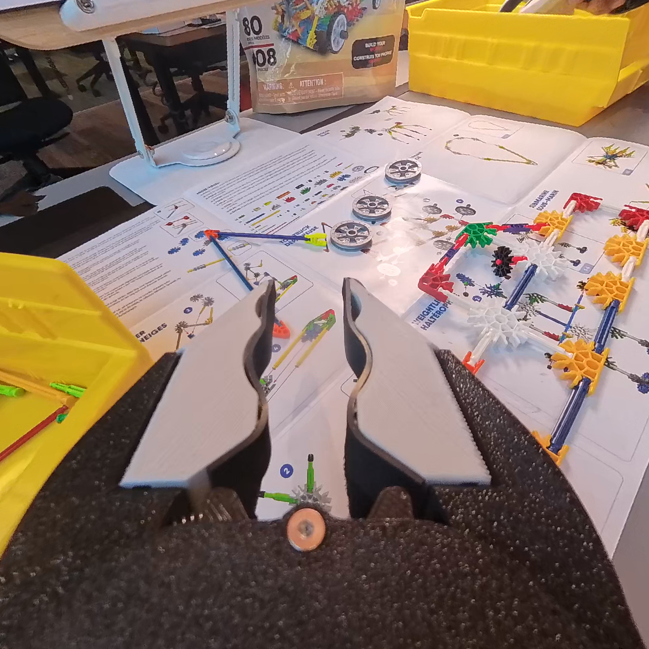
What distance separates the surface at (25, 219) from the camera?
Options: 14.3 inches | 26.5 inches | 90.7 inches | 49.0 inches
14.3 inches
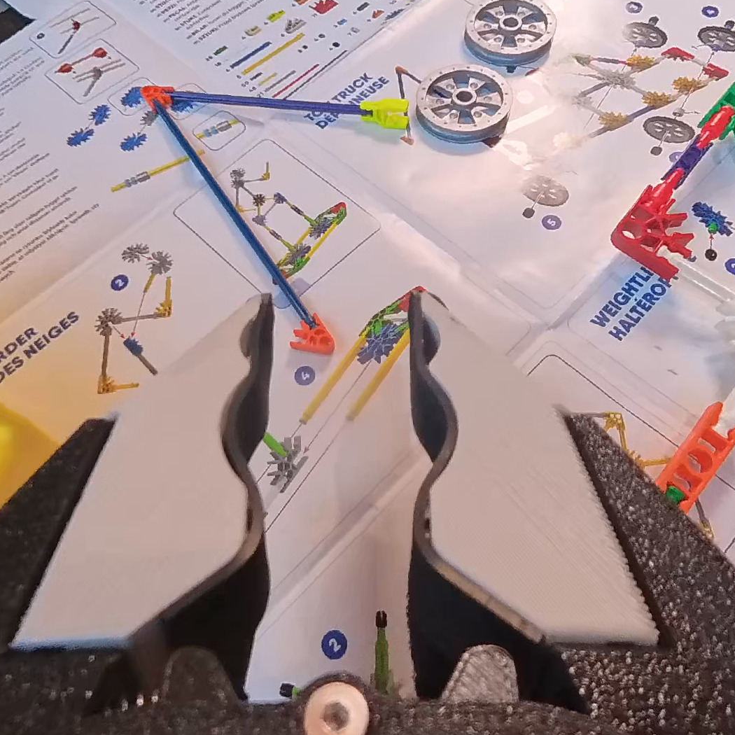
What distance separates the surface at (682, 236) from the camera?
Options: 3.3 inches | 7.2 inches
7.2 inches
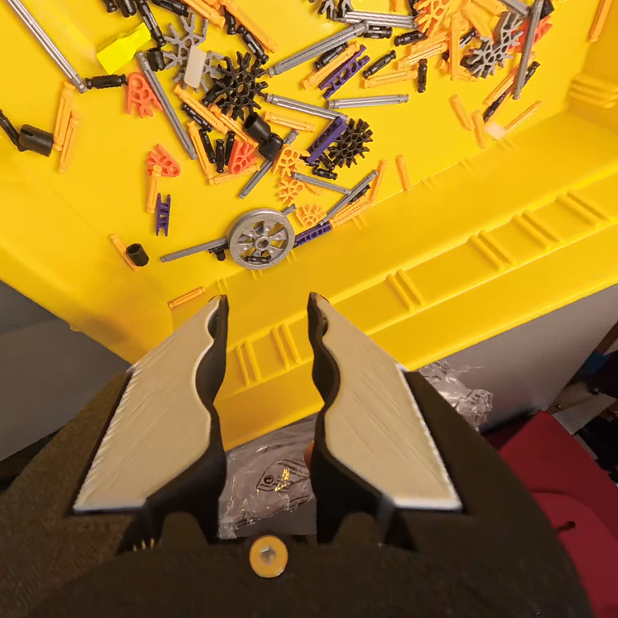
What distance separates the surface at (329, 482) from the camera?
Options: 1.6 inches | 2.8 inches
2.8 inches
